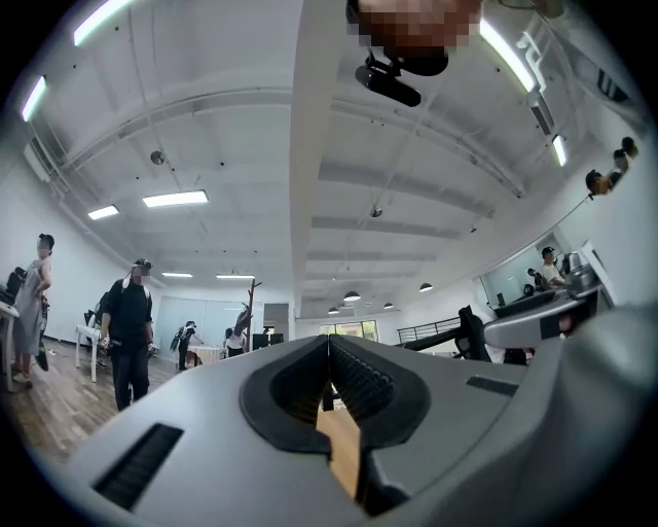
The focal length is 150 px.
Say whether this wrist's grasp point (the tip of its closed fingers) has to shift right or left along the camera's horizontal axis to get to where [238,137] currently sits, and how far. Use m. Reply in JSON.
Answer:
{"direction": "left", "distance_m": 1.390}

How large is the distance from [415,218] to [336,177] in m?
2.63

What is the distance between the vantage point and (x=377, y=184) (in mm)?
2730

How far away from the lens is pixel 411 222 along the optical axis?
4.04m

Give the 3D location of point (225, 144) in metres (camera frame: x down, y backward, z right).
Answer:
(-1.833, -1.822, -1.623)

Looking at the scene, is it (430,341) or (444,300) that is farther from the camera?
(444,300)

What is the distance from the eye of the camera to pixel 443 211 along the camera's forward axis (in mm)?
3628

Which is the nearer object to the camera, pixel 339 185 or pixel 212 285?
pixel 339 185

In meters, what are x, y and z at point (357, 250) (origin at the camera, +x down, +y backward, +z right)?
(-0.363, -5.068, 0.919)

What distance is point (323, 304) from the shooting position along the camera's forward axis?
291.66 inches

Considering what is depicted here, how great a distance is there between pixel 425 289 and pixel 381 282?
2.14 meters

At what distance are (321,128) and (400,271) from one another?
6.73m

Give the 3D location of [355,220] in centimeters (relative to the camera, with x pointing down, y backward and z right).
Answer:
(-103.8, -384.6, 65.5)

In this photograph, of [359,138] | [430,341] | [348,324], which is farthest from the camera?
[348,324]

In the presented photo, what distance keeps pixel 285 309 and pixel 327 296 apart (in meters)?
2.49

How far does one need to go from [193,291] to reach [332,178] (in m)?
6.33

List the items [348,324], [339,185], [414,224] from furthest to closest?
[348,324], [414,224], [339,185]

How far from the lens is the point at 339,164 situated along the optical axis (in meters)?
2.42

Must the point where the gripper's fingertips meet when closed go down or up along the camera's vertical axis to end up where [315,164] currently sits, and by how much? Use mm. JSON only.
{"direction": "up", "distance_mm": 717}

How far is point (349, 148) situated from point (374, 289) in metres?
6.52

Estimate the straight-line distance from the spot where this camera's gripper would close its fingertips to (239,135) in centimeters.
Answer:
289.3

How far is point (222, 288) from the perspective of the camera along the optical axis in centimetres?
522.7

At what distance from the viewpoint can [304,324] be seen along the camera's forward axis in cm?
702.6

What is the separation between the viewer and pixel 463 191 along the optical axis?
9.620ft

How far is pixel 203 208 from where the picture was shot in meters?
2.85

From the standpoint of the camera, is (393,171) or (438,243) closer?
(393,171)

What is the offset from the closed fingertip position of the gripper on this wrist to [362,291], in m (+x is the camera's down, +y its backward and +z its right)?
(1.459, -7.482, 1.640)
